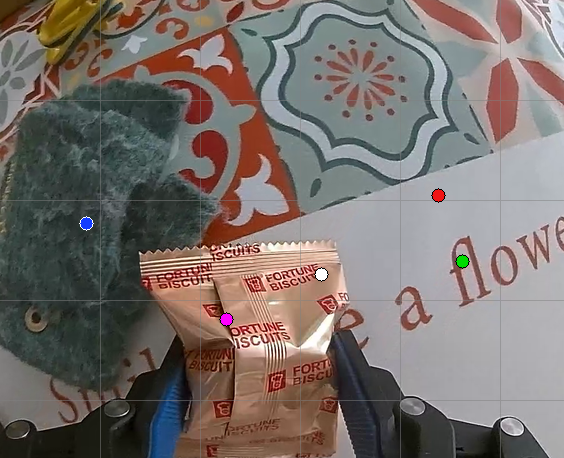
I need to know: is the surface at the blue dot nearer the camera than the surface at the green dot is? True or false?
true
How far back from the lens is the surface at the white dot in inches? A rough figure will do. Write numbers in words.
four inches
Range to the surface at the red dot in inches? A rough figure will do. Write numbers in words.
five inches
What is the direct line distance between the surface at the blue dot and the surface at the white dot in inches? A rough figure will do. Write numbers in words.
three inches
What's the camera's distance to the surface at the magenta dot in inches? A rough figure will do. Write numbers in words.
four inches
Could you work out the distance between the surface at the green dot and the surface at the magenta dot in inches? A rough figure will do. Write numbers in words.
four inches
